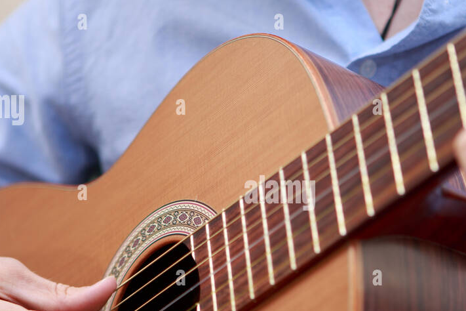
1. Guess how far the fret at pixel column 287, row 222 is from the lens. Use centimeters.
Approximately 48.0 cm.
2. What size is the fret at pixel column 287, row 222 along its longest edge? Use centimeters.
Maybe 5.1 cm.
